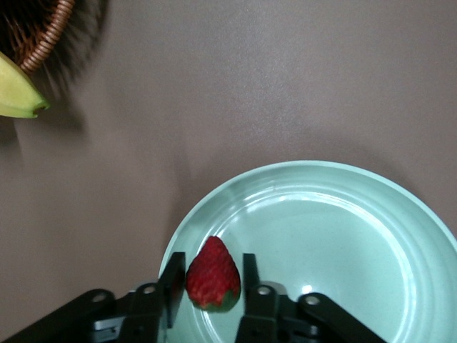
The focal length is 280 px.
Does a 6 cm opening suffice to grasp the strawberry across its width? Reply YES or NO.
YES.
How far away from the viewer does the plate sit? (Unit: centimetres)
It's 18.8 cm away.
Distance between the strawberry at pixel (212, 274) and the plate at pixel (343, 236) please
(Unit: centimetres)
Roughly 10.0 cm in a straight line.
